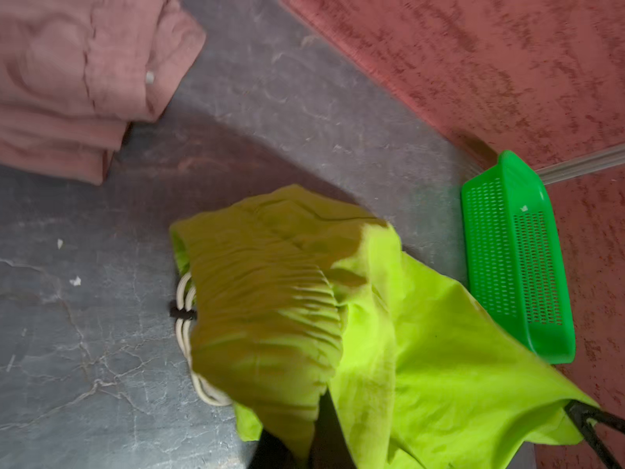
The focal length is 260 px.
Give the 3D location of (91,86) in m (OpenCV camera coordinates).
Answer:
(-0.164, -0.103, 0.186)

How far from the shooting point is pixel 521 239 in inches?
26.56

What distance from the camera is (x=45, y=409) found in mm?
170

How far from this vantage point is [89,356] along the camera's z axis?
18.8 cm

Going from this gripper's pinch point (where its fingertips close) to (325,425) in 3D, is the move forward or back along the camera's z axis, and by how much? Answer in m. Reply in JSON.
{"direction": "back", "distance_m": 0.026}

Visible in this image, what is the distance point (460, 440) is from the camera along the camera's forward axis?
31.5 centimetres

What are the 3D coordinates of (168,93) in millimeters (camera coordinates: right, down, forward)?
(-142, -129, 250)

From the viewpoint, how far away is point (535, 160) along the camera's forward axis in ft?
2.349

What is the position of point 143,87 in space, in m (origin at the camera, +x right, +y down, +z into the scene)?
(-0.133, -0.108, 0.199)

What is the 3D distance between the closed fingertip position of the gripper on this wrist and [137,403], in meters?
0.186

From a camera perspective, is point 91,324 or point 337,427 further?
point 91,324

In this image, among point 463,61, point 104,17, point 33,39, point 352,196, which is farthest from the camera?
point 463,61

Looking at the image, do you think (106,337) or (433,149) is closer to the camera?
(106,337)

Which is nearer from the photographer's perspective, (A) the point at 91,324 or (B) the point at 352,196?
(A) the point at 91,324

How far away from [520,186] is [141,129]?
0.782 meters

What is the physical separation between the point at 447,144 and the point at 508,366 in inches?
18.26

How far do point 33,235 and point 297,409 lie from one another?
23.1 centimetres

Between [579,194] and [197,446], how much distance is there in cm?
95.0

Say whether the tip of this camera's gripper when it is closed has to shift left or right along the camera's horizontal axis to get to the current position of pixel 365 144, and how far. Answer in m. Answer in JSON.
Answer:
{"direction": "right", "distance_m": 0.092}

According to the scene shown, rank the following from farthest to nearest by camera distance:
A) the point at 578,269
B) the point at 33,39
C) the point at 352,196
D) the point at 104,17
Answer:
1. the point at 578,269
2. the point at 352,196
3. the point at 104,17
4. the point at 33,39

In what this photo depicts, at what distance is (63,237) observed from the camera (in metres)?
0.191

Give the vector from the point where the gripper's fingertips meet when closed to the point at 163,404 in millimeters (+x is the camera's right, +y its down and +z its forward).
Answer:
(-118, 80, 117)

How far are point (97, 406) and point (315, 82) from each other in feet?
1.378

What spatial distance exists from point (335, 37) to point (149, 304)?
0.473 meters

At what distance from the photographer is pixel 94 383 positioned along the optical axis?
0.187m

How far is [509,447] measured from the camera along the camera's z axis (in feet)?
0.990

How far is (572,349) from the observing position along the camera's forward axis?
0.562 m
